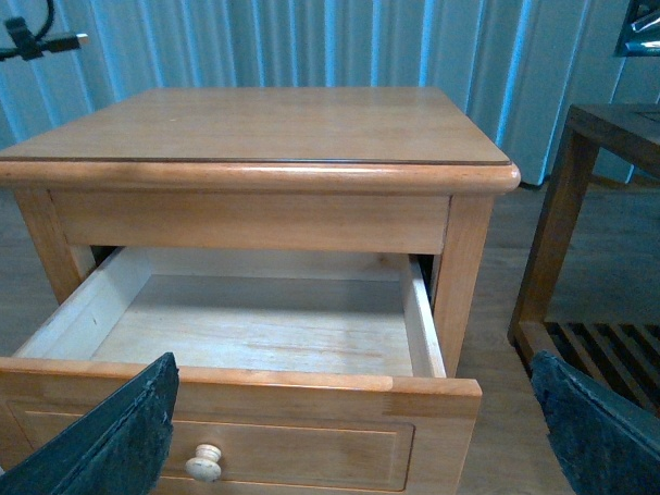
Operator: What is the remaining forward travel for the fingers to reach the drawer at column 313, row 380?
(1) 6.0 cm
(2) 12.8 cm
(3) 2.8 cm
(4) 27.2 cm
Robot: (2) 12.8 cm
